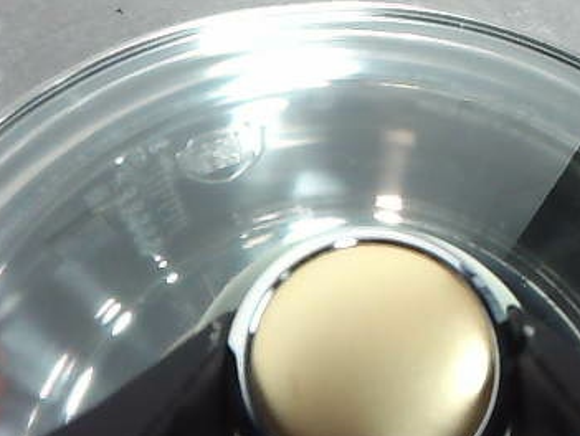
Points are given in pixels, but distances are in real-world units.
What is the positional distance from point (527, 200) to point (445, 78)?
4.5 cm

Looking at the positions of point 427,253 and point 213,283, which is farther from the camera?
point 213,283

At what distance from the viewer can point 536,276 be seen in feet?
0.748

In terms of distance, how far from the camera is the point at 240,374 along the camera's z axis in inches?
4.56

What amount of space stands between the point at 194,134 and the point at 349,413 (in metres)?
0.135

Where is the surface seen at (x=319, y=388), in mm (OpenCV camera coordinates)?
(4, 24, 108)

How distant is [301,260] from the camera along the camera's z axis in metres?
0.119

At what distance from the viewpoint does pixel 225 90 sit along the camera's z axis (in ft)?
0.726

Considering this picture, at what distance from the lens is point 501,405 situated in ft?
0.359

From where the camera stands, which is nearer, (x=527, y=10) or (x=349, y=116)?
(x=349, y=116)

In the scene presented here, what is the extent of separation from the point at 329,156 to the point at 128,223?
6.4 centimetres

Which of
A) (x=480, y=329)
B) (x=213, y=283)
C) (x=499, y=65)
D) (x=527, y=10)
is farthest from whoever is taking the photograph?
(x=527, y=10)

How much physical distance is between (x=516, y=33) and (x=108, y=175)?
125 millimetres

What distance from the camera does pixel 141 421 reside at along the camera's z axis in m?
0.095

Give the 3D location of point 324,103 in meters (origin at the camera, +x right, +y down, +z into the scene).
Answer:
(0.010, -0.035, 0.224)

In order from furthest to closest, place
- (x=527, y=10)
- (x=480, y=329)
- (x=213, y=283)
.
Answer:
1. (x=527, y=10)
2. (x=213, y=283)
3. (x=480, y=329)

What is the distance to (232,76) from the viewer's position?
220 millimetres

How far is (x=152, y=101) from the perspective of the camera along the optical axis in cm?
21.8

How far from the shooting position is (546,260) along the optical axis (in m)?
0.224

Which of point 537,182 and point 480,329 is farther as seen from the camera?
point 537,182

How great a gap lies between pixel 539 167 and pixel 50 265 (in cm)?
14.3

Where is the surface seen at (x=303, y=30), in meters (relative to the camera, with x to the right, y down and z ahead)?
(0.004, -0.055, 0.218)
